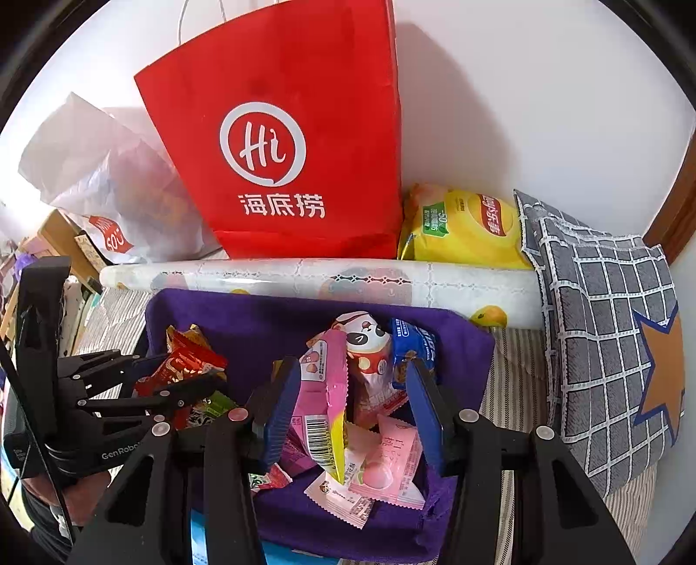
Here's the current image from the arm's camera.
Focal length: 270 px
depth from camera for the surface at (181, 222)
(in cm) A rough figure will do.
29 cm
From the camera's point of view, is the surface at (341, 364) or the surface at (521, 311) farther away?
The surface at (521, 311)
what is distance of the surface at (426, 433) to the camera
(in cm) A rough figure will do.
8 cm
From the camera, how far is the surface at (359, 504)? (in cm) A rough figure will do.
15 cm
How much is the distance from the surface at (426, 433) to the surface at (181, 222)? (in cm) A rough figure will do.
36 cm
Which is farther out, the surface at (254, 409) or the surface at (512, 116)?
The surface at (512, 116)
